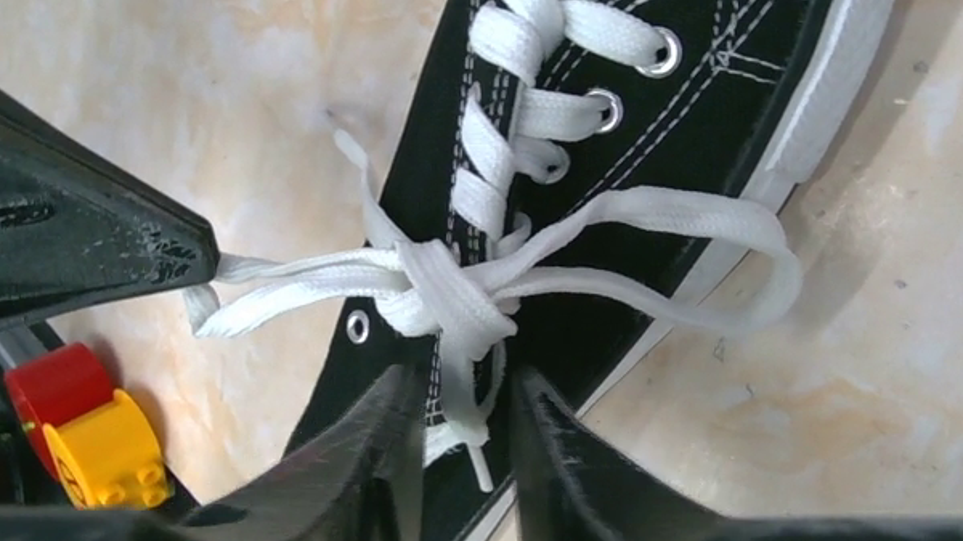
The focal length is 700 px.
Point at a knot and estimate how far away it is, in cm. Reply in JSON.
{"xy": [445, 304], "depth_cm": 13.4}
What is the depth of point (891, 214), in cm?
14.3
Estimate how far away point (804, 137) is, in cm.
13.4
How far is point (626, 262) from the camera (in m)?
0.145
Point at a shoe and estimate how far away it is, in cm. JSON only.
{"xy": [663, 21], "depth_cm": 13.0}
